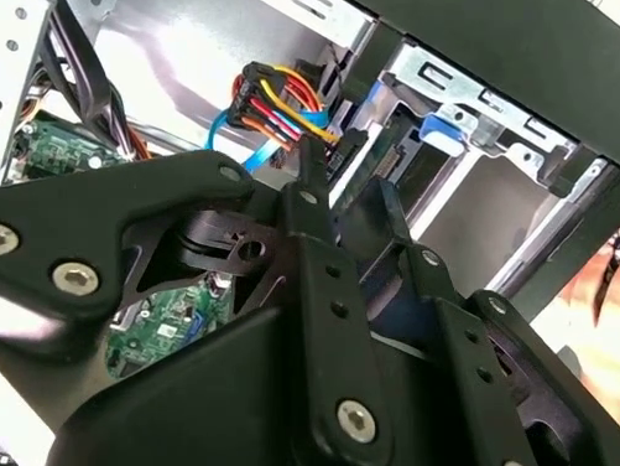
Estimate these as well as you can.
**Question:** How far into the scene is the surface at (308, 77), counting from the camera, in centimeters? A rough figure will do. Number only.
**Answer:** 28

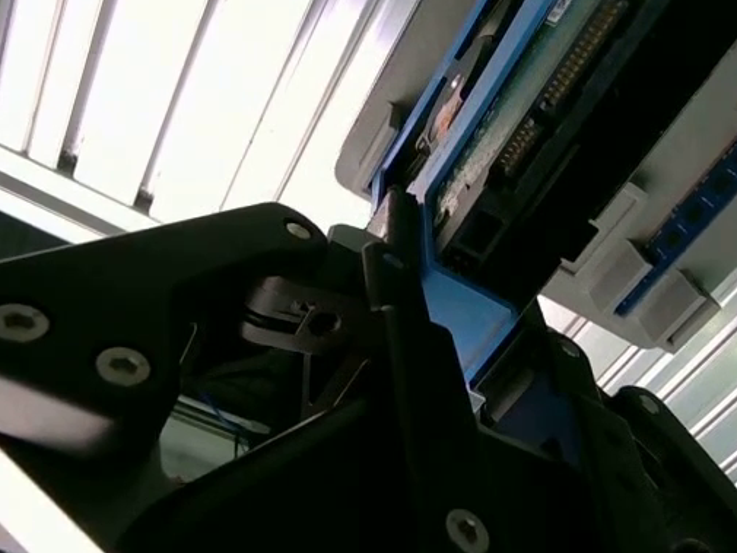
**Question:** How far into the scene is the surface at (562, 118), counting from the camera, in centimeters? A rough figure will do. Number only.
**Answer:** 11

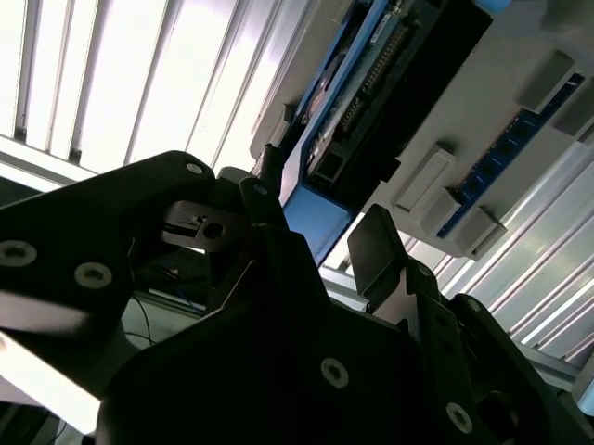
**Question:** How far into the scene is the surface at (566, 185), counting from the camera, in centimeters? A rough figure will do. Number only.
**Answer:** 29

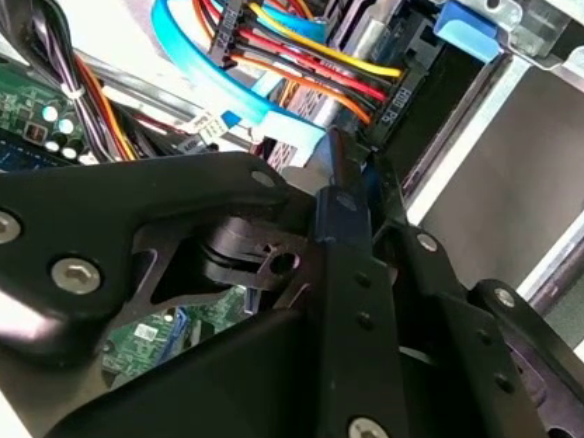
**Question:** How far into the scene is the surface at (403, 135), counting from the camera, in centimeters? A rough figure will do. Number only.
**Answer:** 16

